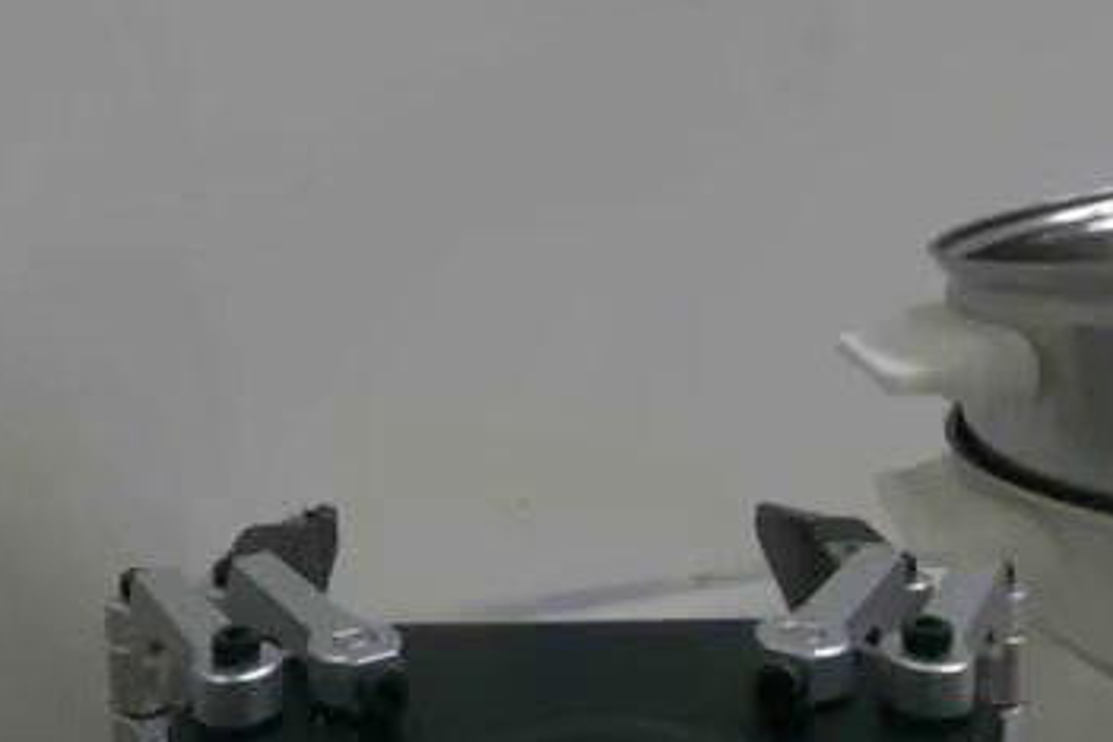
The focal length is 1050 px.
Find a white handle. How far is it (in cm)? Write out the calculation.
Position in the image: (933, 353)
Edge pixels: (841, 337), (1036, 366)
Size in pixels = √((1036 − 841)² + (366 − 337)²) = 197 px
Actual size ≈ 6.9 cm
Depth = focal length × actual size / size in pixels = 1050 × 6.9 / 197 = 36.8 cm
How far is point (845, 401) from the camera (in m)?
0.658
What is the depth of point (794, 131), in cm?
64.4
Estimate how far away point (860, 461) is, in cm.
66.1
